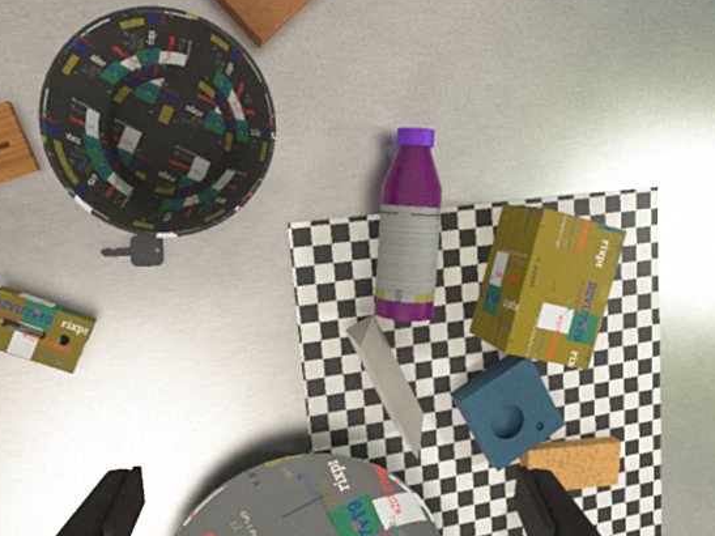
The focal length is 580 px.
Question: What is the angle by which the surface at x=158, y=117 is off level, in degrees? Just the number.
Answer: 0

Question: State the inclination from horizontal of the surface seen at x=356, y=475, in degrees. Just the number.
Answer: 24

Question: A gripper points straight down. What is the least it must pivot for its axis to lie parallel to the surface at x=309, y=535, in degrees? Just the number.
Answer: 90

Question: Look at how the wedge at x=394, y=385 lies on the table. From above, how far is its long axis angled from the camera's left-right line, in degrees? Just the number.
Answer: 64

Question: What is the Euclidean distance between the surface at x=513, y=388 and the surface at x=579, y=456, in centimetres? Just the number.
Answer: 10.7

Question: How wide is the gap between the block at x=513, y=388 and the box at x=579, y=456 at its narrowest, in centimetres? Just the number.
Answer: 0.5

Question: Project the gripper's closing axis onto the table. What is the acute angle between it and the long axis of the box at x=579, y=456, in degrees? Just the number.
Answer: 0

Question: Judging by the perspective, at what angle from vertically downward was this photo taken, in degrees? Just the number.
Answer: 16

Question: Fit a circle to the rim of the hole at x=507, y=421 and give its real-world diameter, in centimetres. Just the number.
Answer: 3.2

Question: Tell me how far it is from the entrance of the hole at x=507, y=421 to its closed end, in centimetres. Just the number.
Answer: 0.8

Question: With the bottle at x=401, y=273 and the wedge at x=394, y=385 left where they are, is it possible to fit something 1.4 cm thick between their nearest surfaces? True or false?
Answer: False

